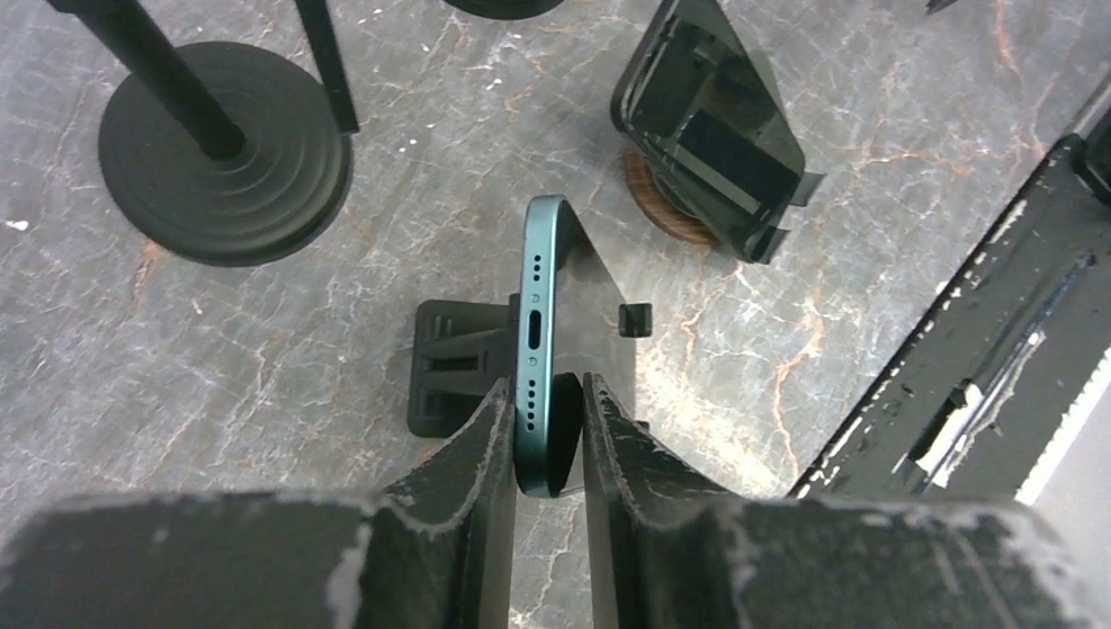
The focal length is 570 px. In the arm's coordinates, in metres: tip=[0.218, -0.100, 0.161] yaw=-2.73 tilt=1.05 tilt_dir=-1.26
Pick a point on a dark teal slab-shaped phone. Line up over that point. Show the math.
Dark teal slab-shaped phone: pixel (573, 343)
Going straight down, the gripper lands at: (557, 387)
Error right in the picture ~ 0.003 m
Error up in the picture ~ 0.010 m
Picture right, in the arm's axes = (cos(yaw), sin(yaw)) = (cos(-2.73), sin(-2.73)) = (-0.916, -0.400)
Picture up, in the arm's axes = (-sin(yaw), cos(yaw)) = (0.400, -0.916)
Move = error right * picture right + error up * picture up = 0.003 * (-0.916, -0.400) + 0.010 * (0.400, -0.916) = (0.001, -0.010) m
New position = tip + move = (0.218, -0.100) + (0.001, -0.010) = (0.219, -0.110) m
Length of the move = sqrt(0.001**2 + (-0.010)**2) = 0.010 m
Already lined up (within 0.02 m)? 0.010 < 0.02, so yes
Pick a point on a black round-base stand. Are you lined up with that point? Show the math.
Black round-base stand: pixel (233, 210)
Going straight down, the gripper lands at: (557, 387)
Error right in the picture ~ -0.134 m
Error up in the picture ~ 0.089 m
Picture right, in the arm's axes = (cos(yaw), sin(yaw)) = (cos(-2.73), sin(-2.73)) = (-0.916, -0.400)
Picture up, in the arm's axes = (-sin(yaw), cos(yaw)) = (0.400, -0.916)
Move = error right * picture right + error up * picture up = -0.134 * (-0.916, -0.400) + 0.089 * (0.400, -0.916) = (0.158, -0.028) m
New position = tip + move = (0.218, -0.100) + (0.158, -0.028) = (0.376, -0.128) m
Length of the move = sqrt(0.158**2 + (-0.028)**2) = 0.160 m
Lined up (within 0.02 m)? 0.160 >= 0.02, so no
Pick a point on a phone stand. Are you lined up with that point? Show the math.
Phone stand: pixel (715, 160)
Going straight down, the gripper lands at: (557, 387)
Error right in the picture ~ 0.092 m
Error up in the picture ~ 0.108 m
Picture right, in the arm's axes = (cos(yaw), sin(yaw)) = (cos(-2.73), sin(-2.73)) = (-0.916, -0.400)
Picture up, in the arm's axes = (-sin(yaw), cos(yaw)) = (0.400, -0.916)
Move = error right * picture right + error up * picture up = 0.092 * (-0.916, -0.400) + 0.108 * (0.400, -0.916) = (-0.041, -0.136) m
New position = tip + move = (0.218, -0.100) + (-0.041, -0.136) = (0.177, -0.236) m
Length of the move = sqrt((-0.041)**2 + (-0.136)**2) = 0.142 m
Lined up (within 0.02 m)? 0.142 >= 0.02, so no
